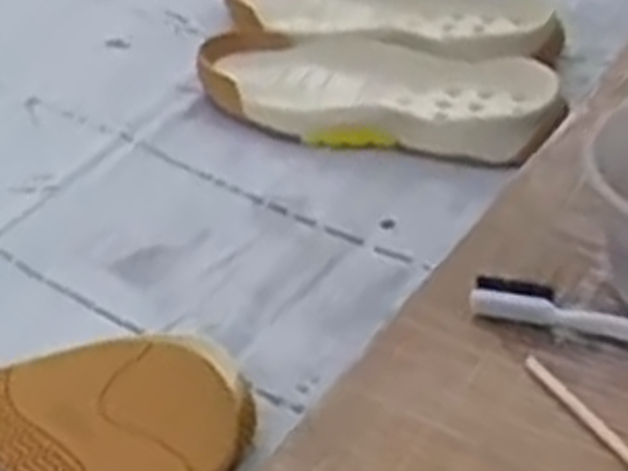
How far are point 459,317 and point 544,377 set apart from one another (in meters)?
0.055

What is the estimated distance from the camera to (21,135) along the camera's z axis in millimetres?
868

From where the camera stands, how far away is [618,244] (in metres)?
0.617

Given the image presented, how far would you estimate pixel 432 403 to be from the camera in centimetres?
59.3

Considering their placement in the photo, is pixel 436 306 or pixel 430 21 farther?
pixel 430 21

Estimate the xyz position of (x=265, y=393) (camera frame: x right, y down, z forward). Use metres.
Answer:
(-0.023, 0.077, 0.653)

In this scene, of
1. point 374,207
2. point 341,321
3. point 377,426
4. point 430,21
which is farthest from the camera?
point 430,21

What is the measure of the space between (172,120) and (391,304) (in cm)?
22.4

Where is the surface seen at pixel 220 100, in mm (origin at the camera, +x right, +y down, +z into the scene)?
(-59, -86, 858)

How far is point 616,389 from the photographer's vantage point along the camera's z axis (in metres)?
0.596

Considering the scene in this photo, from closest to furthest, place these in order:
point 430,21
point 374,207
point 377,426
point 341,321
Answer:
point 377,426, point 341,321, point 374,207, point 430,21

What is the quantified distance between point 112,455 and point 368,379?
0.122m

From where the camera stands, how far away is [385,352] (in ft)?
2.024

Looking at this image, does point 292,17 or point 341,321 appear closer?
point 341,321

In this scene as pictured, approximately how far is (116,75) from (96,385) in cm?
38.6

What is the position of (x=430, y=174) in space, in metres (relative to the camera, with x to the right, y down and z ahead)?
(0.070, -0.036, 0.797)

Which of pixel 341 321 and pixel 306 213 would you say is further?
pixel 306 213

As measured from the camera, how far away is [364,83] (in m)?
0.855

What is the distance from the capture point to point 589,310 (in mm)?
633

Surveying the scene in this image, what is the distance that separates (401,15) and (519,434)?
1.455 ft

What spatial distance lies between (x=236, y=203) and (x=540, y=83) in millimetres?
203

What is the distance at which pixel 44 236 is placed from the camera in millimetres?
769

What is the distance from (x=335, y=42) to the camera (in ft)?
2.910
